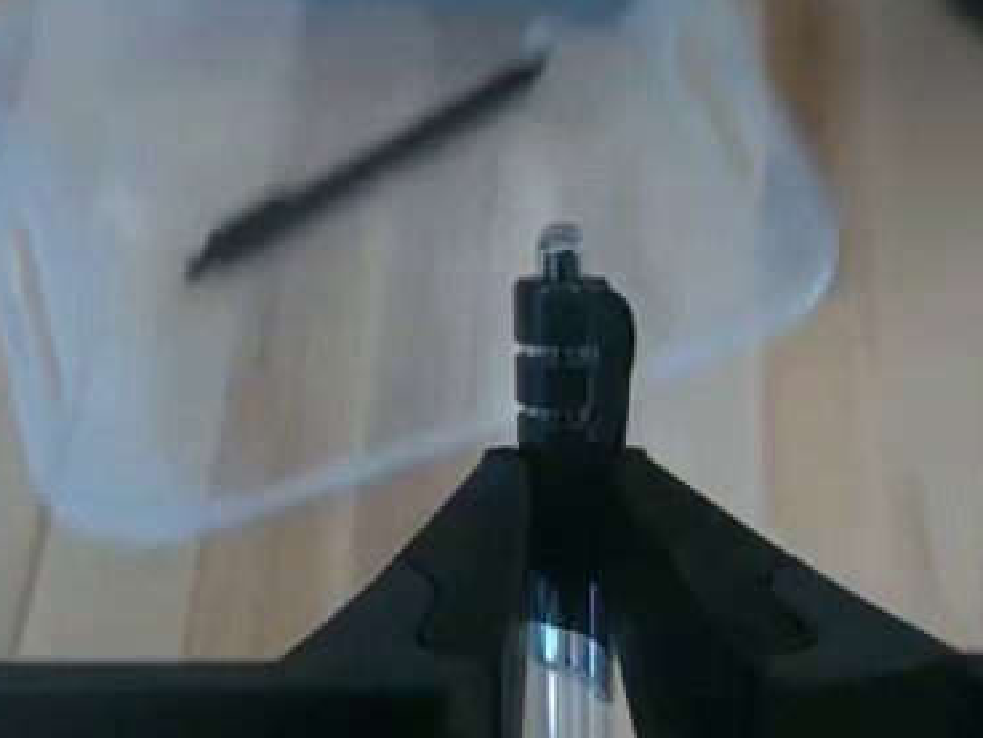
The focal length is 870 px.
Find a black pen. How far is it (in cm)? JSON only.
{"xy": [259, 222], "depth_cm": 28.4}
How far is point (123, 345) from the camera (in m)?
0.268
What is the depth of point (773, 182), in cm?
31.7
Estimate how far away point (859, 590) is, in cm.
27.7
